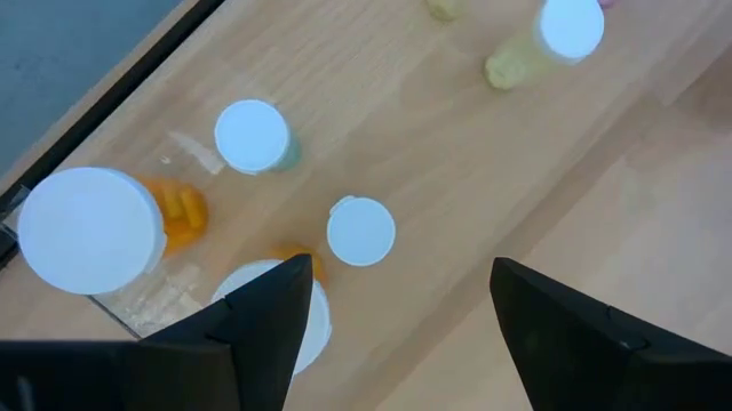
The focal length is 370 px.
Query: Suppose the round white cap at x=89, y=224 leans over sideways onto the yellowish bottle at x=550, y=46. Which side of the round white cap at x=89, y=224 should be propped, right or left, camera's view?
Result: Right.
Query: From the camera's view, which way should the yellowish bottle at x=550, y=46 be slid if it is meant to get closer to the round white cap at x=89, y=224 sideways: left or right?
Result: Left.
